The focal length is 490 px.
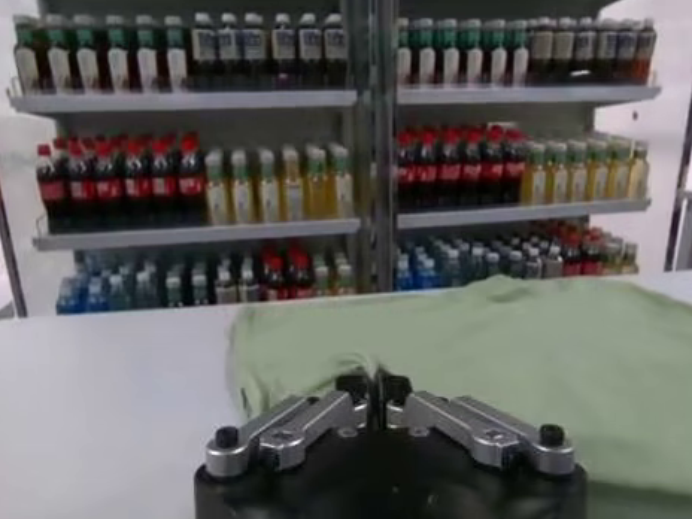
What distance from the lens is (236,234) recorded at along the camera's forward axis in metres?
1.38

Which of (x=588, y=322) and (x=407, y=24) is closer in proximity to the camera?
(x=588, y=322)

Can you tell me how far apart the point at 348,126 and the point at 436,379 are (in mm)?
1308

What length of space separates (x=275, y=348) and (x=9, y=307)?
15.35 inches

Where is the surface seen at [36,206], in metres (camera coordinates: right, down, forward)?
(-0.858, -0.147, 1.351)

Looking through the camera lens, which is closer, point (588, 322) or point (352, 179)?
point (588, 322)

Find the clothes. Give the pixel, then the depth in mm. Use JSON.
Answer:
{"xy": [582, 355], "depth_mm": 477}

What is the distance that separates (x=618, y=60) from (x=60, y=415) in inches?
68.55

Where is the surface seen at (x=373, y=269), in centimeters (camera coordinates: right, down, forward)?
(8.0, 2.8, 143.2)

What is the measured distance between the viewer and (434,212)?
4.836ft

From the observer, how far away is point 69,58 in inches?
49.32

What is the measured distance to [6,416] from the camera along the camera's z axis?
0.40 meters

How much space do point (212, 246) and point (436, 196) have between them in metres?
0.75

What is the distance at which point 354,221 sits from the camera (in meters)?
1.44

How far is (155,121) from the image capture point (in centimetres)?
157.2

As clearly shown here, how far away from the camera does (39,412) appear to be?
40.5 centimetres

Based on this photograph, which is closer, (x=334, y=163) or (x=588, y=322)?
(x=588, y=322)

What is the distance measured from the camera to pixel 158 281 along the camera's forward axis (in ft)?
4.75
